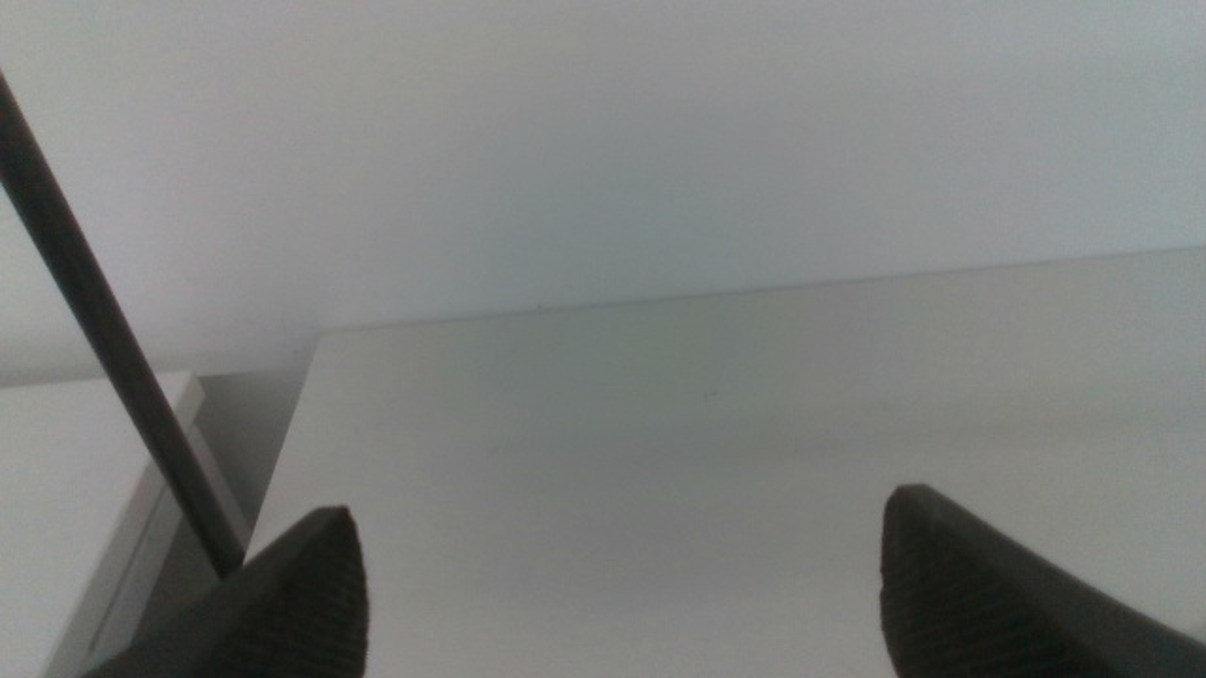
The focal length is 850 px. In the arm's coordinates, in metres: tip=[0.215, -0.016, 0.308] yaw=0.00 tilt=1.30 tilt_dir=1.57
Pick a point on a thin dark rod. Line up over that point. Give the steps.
Thin dark rod: at (114, 349)
Going straight down, the gripper lands: below the image
Offset right in the image ≈ -0.248 m
Offset up in the image ≈ 0.265 m
Image right, in the arm's axes = (cos(yaw), sin(yaw)) = (cos(0.00), sin(0.00)) = (1.000, 0.000)
Image up, in the arm's axes = (-sin(yaw), cos(yaw)) = (0.000, 1.000)
Move = offset right × image right + offset up × image up = -0.248 × (1.000, 0.000) + 0.265 × (0.000, 1.000) = (-0.248, 0.265) m
New position = tip + move = (0.215, -0.016) + (-0.248, 0.265) = (-0.033, 0.249) m
Distance to move = √((-0.248)² + 0.265²) = 0.363 m
Lined up to begin with (within 0.02 m)? 0.363 ≥ 0.02, so no
